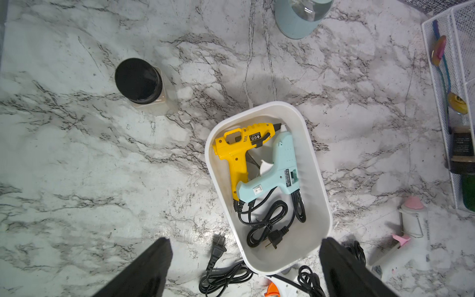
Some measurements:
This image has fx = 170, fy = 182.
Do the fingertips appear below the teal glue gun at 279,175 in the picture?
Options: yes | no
yes
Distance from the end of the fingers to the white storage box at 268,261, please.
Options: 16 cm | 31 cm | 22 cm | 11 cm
22 cm
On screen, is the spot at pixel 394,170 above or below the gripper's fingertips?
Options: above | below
above
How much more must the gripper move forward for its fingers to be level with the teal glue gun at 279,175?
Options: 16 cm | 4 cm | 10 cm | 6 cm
16 cm
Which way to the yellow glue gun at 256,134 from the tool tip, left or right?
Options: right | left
right
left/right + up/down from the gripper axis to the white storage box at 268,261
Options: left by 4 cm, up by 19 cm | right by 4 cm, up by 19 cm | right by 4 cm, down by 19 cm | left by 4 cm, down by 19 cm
right by 4 cm, down by 19 cm
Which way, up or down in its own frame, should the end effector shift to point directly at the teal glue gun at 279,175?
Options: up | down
down
